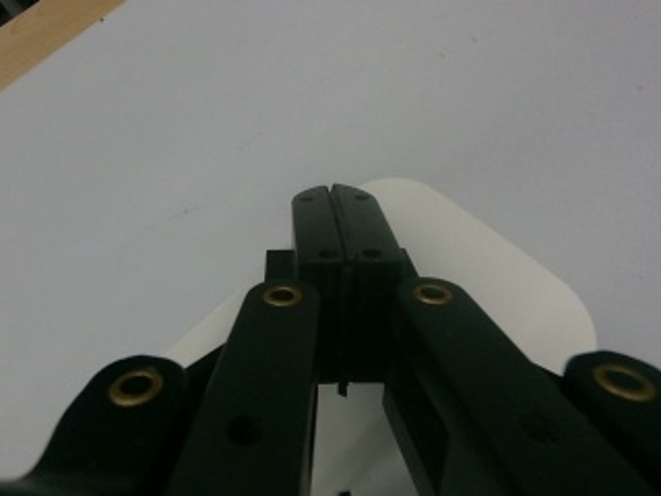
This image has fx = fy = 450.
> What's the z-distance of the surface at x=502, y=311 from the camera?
4.0 in
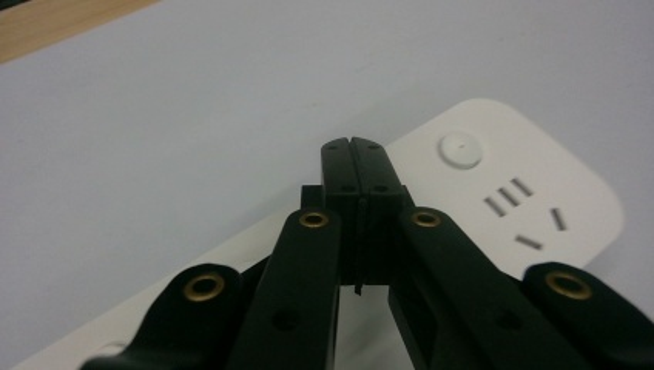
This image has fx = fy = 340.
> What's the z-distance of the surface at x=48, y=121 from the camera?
6.9 in
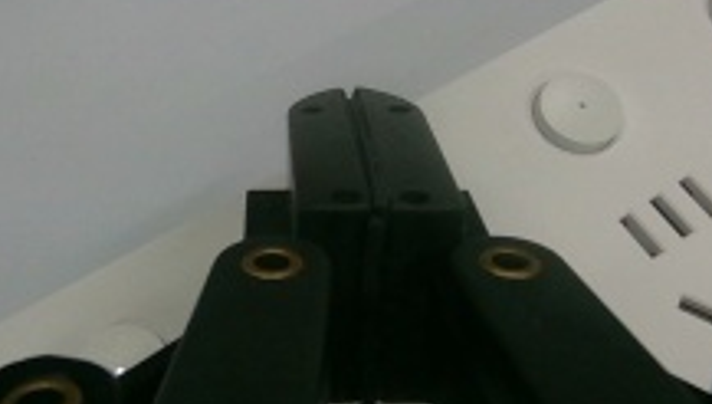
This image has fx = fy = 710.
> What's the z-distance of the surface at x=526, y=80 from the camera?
5.1 in
